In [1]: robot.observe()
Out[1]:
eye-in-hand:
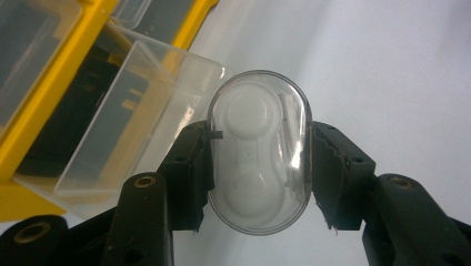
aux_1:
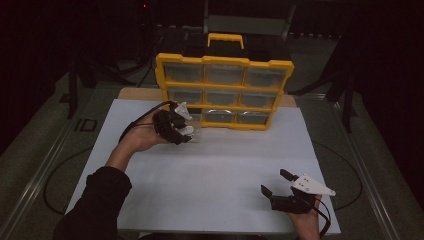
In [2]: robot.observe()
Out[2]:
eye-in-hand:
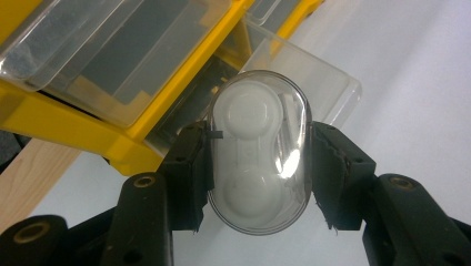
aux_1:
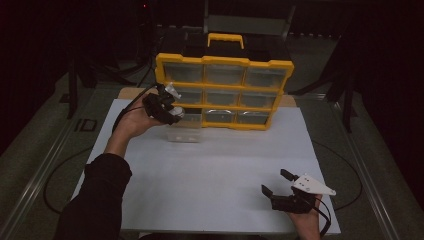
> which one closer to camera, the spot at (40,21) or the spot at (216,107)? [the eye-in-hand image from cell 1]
spot at (216,107)
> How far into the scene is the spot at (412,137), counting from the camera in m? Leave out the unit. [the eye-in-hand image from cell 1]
0.222
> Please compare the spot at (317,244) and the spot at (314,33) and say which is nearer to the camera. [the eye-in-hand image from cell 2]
spot at (317,244)
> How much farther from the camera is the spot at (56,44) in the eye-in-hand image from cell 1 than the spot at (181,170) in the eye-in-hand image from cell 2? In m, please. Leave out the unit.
0.077
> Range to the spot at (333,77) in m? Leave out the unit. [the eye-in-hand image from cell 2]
0.162
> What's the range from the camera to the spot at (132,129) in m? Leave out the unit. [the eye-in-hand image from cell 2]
0.156
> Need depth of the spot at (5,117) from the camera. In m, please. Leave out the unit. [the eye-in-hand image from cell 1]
0.139
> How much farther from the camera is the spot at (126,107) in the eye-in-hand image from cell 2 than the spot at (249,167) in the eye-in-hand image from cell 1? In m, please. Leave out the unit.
0.067
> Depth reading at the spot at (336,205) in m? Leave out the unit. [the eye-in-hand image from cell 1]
0.068
